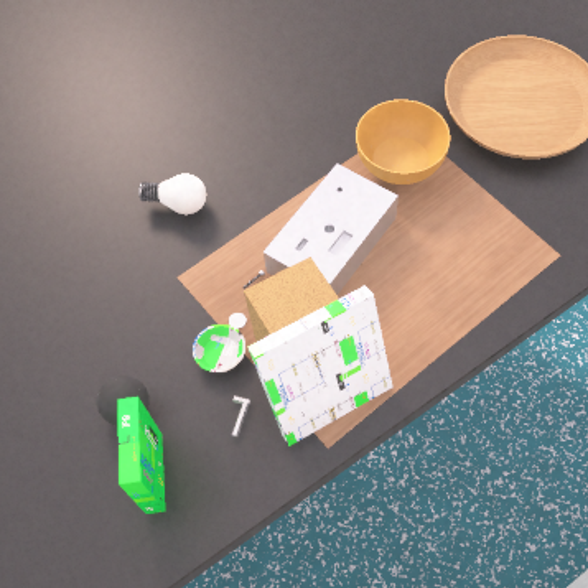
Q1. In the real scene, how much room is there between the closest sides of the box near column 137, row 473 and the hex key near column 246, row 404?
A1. About 0.08 meters

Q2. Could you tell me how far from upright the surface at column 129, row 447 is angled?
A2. About 90 degrees

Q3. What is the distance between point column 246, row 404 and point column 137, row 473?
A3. About 0.18 meters

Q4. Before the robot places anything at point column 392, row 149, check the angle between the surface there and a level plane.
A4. About 1 degree

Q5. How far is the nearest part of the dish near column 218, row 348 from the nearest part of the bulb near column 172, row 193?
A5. About 0.16 meters

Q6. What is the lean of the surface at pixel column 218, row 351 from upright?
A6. About 90 degrees

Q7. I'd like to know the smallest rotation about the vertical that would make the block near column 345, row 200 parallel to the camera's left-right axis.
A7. About 55 degrees

